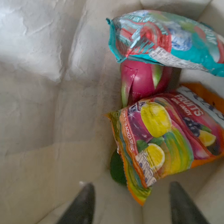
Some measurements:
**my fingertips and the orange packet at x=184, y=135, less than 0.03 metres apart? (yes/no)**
no

